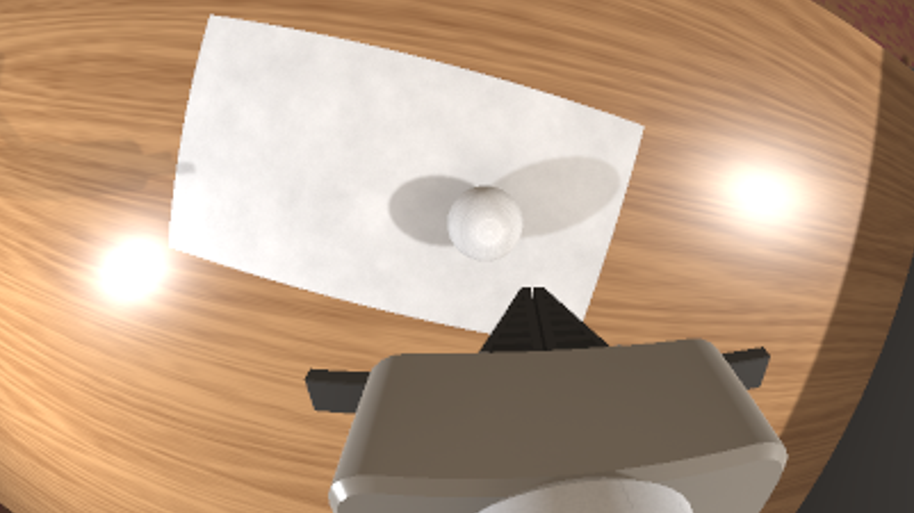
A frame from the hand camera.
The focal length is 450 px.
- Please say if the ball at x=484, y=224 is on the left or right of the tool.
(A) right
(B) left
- B
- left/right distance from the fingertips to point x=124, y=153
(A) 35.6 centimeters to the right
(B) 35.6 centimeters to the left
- B
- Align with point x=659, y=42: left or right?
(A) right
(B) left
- A
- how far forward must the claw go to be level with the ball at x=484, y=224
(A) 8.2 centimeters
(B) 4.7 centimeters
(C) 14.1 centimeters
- C
